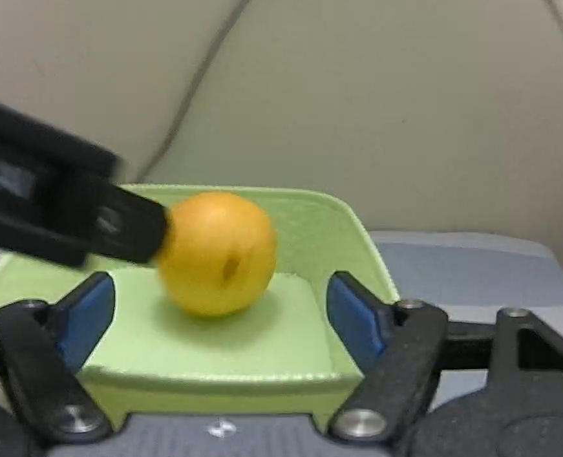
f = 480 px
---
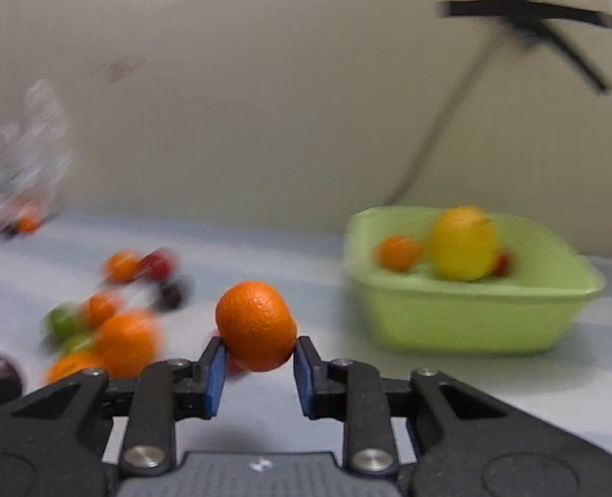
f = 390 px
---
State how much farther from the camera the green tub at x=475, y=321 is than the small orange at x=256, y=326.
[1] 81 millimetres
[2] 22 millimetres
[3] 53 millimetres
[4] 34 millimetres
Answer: [1] 81 millimetres
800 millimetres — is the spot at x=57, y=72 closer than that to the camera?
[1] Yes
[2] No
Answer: [1] Yes
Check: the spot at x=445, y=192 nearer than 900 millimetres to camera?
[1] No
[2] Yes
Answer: [2] Yes
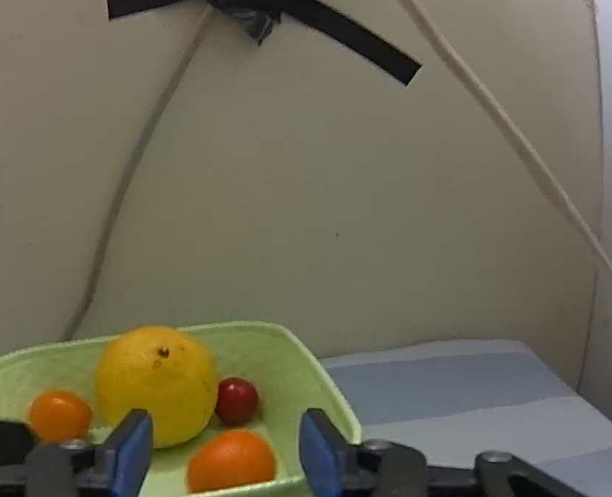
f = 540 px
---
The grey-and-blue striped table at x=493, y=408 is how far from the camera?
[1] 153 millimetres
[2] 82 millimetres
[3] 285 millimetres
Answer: [3] 285 millimetres
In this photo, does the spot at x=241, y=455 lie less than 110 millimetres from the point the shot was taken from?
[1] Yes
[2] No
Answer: [2] No
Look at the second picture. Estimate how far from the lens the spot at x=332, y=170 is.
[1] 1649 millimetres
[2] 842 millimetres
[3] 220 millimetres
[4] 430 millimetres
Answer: [4] 430 millimetres
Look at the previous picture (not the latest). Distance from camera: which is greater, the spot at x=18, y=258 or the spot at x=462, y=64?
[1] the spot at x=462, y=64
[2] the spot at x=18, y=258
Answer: [2] the spot at x=18, y=258
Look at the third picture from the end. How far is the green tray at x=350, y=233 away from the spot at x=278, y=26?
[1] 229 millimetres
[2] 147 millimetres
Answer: [2] 147 millimetres
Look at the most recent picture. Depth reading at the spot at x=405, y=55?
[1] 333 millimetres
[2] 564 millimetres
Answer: [1] 333 millimetres
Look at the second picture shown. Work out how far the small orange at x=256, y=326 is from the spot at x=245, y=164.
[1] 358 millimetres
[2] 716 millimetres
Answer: [1] 358 millimetres
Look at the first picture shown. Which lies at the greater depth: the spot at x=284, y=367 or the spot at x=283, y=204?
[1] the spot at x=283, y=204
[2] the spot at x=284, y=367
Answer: [1] the spot at x=283, y=204
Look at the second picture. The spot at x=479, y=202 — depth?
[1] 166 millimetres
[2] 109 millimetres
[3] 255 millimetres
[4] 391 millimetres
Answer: [4] 391 millimetres
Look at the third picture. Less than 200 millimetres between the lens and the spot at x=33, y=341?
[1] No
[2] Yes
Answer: [1] No
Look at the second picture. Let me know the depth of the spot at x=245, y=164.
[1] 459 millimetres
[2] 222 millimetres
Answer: [1] 459 millimetres
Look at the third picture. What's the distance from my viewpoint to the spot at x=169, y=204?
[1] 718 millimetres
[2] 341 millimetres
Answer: [2] 341 millimetres
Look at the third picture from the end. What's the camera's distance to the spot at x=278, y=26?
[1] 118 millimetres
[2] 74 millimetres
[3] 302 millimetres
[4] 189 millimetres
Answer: [3] 302 millimetres
